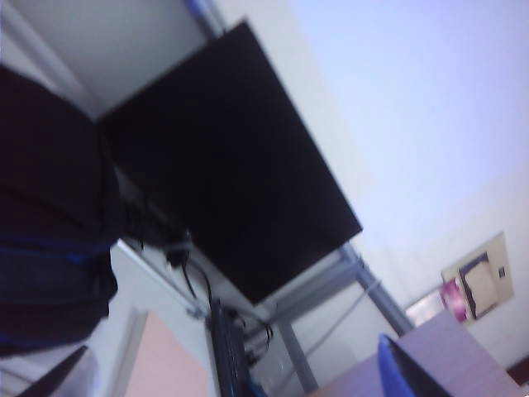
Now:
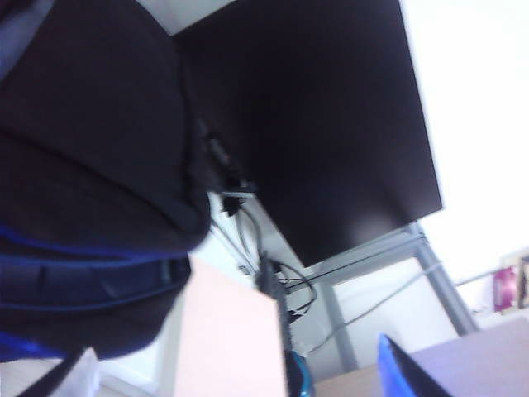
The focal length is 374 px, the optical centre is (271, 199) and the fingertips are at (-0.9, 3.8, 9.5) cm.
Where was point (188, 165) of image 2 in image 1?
[103, 198]
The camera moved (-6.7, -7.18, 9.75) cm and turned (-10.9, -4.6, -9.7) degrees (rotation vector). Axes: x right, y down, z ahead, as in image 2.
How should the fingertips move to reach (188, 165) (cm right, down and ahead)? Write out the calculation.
Match in image 1: (103, 198)
Lens distortion: small
With the camera's turn undone = (103, 198) rotated by (10.9, 4.6, 9.7) degrees = (143, 102)
Disparity in y = 102 - 165 = -63 px
Pixels from centre = 102 - 199 = -97 px
Depth = (focal length * move down - pixels from centre * move ahead) / disparity = (374 * (-7.18) - (-97) * 9.75) / (-63) = (-2685.32 - (-945.75)) / (-63) = -1739.57 / (-63) = 27.6 cm
Right of the camera = (x - centre x) * depth / focal length = (188 - 271) * 27.6 / 374 = -6.1 cm
Down from the camera = (y - centre y) * depth / focal length = (165 - 199) * 27.6 / 374 = -2.5 cm
From the fingertips = (right, down, depth) - fingertips = (-6.1, -2.5, 27.6) - (-0.9, 3.8, 9.5) = (-5.2, -6.3, 18.1) cm
Between the fingers? no
